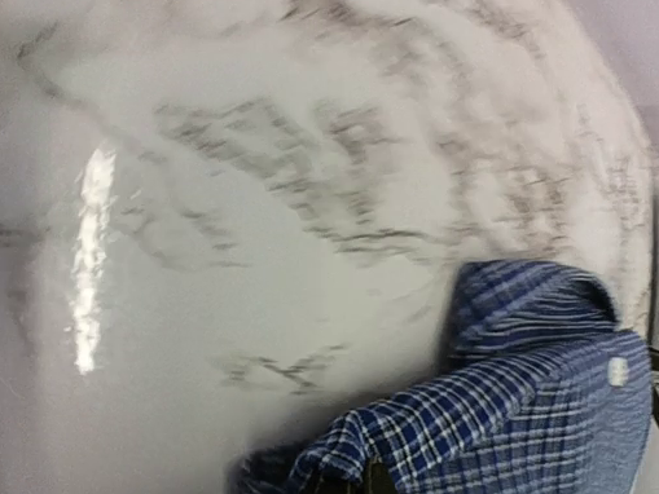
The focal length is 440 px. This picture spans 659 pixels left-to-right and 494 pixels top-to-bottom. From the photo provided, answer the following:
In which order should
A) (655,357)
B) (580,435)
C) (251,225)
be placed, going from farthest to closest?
(655,357) → (580,435) → (251,225)

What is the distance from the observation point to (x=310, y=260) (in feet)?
0.35

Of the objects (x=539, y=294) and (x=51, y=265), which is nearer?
(x=51, y=265)

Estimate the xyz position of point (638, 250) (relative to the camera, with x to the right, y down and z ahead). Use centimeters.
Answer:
(30.1, 0.2, 35.2)

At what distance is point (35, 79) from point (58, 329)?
0.05 metres

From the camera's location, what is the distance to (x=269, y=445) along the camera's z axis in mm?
101

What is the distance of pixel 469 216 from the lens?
152 millimetres

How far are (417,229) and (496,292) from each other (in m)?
0.04

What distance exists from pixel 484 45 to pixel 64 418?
0.19 m

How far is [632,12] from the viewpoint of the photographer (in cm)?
24.4

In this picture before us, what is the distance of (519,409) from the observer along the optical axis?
0.398 ft

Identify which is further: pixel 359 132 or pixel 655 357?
pixel 655 357

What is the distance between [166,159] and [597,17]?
0.34 meters

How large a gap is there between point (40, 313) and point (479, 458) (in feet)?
0.39

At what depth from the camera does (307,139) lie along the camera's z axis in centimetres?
10.7

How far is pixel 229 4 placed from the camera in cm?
9.1

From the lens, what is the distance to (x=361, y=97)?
11.8 centimetres

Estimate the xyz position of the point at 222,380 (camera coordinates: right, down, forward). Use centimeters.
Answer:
(-2.4, 3.0, 9.3)

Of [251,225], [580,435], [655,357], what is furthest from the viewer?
[655,357]

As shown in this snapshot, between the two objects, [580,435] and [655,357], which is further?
[655,357]

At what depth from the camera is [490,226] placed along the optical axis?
0.16m

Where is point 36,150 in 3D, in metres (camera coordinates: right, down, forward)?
(-0.055, -0.018, 0.068)

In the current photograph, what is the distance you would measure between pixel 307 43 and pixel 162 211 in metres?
0.06
